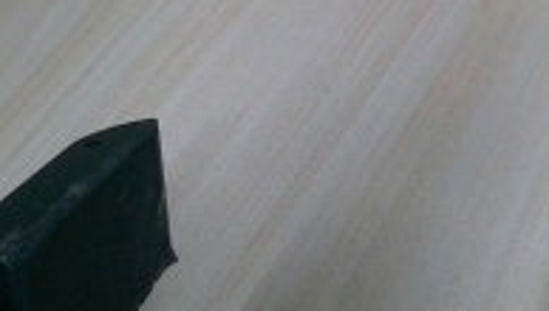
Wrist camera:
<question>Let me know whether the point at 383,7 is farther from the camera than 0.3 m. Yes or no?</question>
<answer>no</answer>
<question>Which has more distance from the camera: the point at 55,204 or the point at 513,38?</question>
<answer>the point at 513,38</answer>
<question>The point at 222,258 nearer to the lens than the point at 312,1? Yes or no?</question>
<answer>yes</answer>
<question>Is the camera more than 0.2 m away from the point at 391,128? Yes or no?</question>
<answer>no</answer>
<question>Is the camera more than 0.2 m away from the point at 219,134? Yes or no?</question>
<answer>no</answer>
